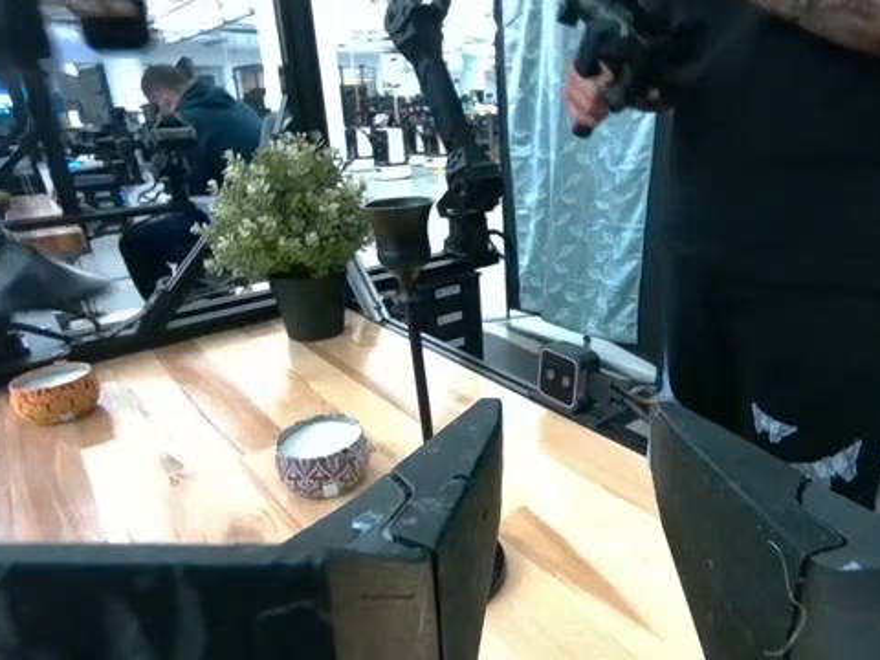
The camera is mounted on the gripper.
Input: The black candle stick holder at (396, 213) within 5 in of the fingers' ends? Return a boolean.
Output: False
